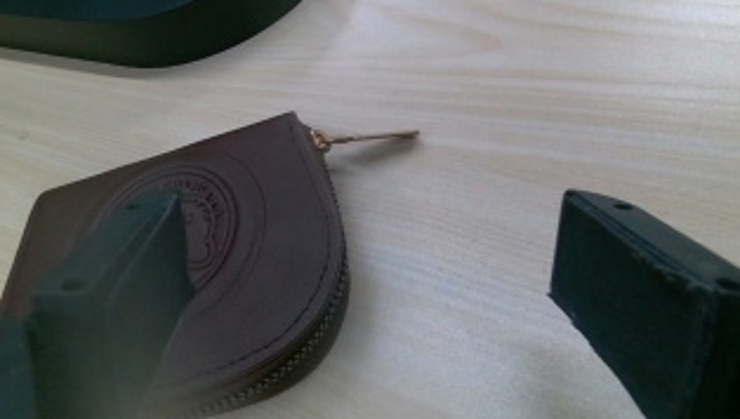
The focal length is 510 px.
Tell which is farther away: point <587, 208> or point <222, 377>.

Point <222, 377>

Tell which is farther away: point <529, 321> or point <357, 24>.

Point <357, 24>

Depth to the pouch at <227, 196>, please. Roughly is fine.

Around 15 cm

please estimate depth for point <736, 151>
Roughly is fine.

Around 16 cm

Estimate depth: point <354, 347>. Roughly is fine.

Around 15 cm

